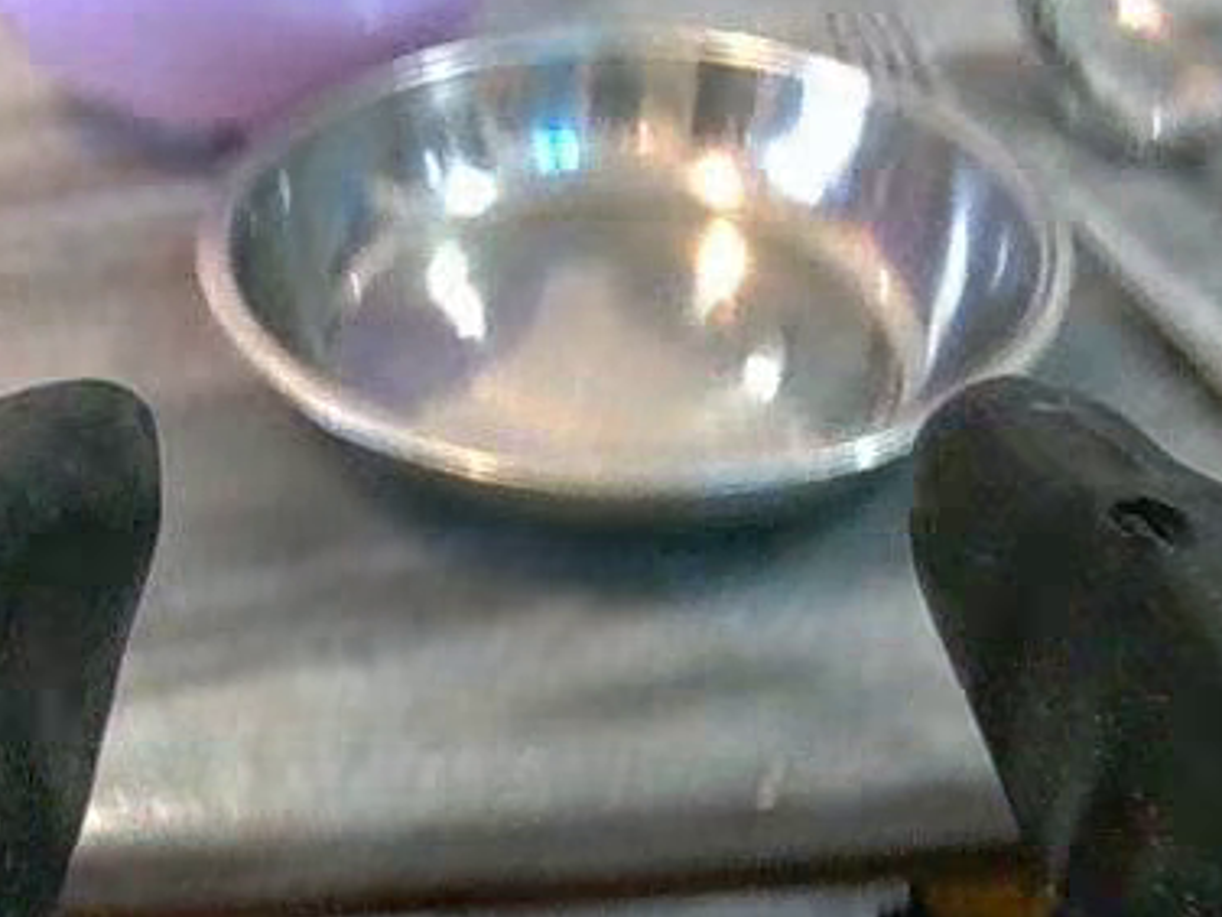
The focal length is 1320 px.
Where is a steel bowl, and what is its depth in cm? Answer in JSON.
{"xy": [638, 265], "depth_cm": 25.2}
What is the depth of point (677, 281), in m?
0.248
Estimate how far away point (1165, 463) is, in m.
0.081
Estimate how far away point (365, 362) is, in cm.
23.3
